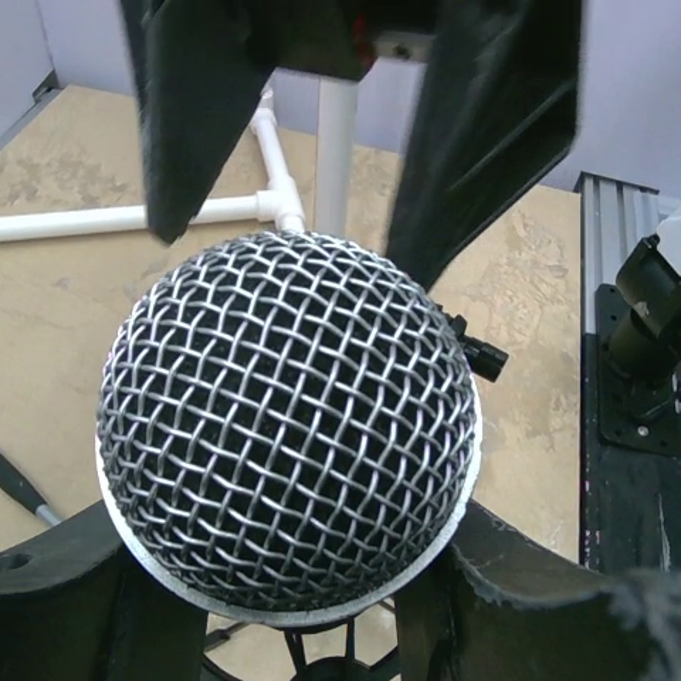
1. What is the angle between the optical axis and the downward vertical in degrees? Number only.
38
